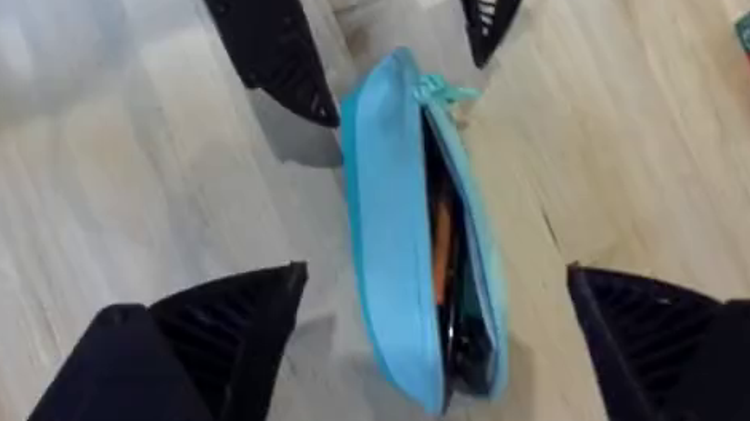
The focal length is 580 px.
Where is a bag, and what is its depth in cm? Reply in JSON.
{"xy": [391, 220], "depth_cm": 34.5}
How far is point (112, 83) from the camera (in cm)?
40.0
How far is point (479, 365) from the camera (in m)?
0.365
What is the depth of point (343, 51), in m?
0.433
